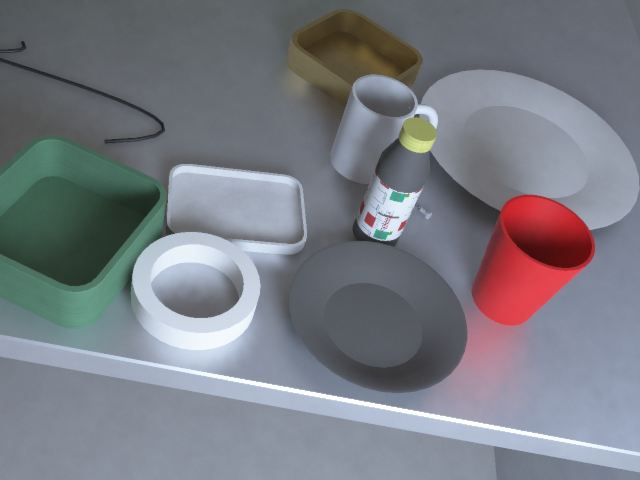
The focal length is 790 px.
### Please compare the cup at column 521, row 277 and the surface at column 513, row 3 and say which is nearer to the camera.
The cup at column 521, row 277

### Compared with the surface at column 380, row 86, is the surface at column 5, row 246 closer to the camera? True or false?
True

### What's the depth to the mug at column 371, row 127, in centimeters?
75.3 centimetres

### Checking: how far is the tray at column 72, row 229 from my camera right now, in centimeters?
67.6 centimetres

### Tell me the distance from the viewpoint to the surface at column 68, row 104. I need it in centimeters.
78.0 centimetres

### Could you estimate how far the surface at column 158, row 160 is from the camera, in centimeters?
75.9 centimetres

